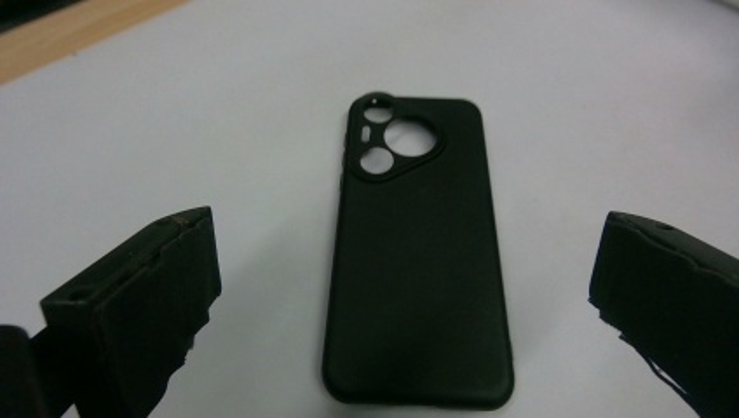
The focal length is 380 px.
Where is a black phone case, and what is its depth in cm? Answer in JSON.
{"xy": [417, 349], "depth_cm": 15.5}
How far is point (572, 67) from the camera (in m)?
0.25
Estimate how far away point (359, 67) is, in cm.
25.3
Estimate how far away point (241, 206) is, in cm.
20.0
